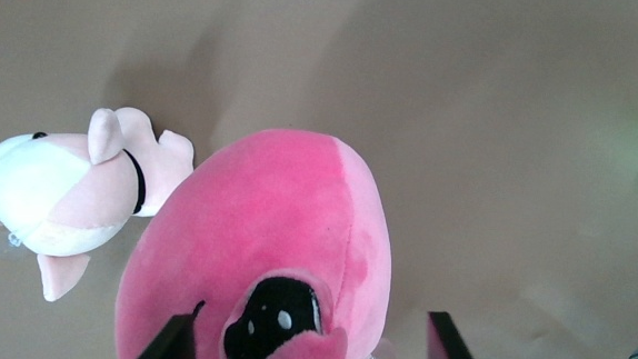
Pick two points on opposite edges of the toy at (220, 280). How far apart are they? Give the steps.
Actual size ≈ 11.4 cm
Endpoints: (121, 280), (389, 280)
Size in the image = 389 − 121 = 268 px
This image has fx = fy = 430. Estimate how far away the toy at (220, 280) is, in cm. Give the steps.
Distance from the camera = focal length × actual size / size in the image = 430 × 11.4 / 268 = 18.3 cm
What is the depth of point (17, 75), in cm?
44.9
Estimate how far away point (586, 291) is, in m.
0.604
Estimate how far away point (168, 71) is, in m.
0.460
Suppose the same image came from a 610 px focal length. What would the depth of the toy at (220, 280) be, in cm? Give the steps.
Distance from the camera = focal length × actual size / size in the image = 610 × 11.4 / 268 = 25.9 cm
